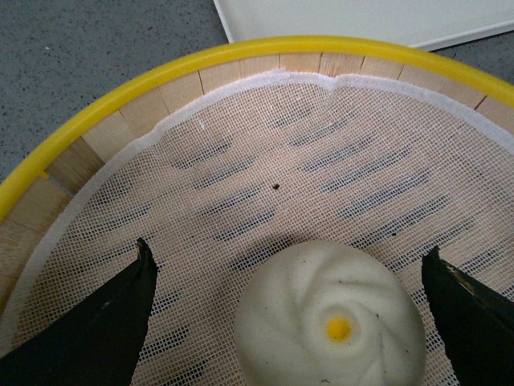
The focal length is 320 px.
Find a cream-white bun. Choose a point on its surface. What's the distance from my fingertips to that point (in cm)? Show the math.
Where the fingertips would meet: pixel (284, 265), depth ≈ 10.2 cm
Cream-white bun: pixel (329, 325), depth ≈ 7.9 cm
Forward = object depth - fingertip depth = 7.9 - 10.2 = -2.3 cm
Right of the fingertips ≈ 0.9 cm
Down from the fingertips ≈ 1.0 cm
Straight-line distance = √(forward² + right² + down²) = √((-2.3)² + 0.9² + 1.0²) = 2.7 cm
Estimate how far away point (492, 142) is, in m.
0.126
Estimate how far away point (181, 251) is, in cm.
12.8
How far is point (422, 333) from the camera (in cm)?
8.8
